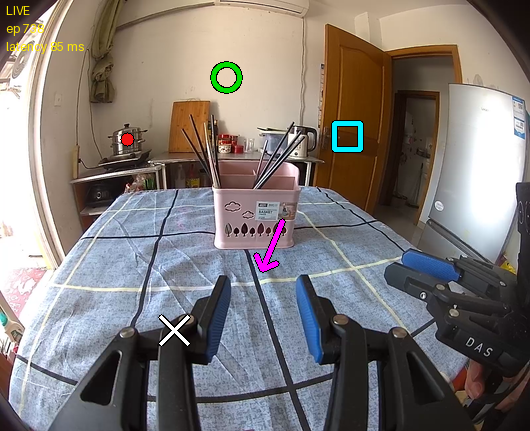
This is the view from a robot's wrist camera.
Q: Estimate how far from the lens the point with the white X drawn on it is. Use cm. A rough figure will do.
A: 7 centimeters
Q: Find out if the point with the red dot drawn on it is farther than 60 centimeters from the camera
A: yep
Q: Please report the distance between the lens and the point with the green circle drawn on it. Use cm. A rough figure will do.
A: 133 centimeters
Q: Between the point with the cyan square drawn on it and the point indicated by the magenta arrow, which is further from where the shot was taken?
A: the point with the cyan square drawn on it
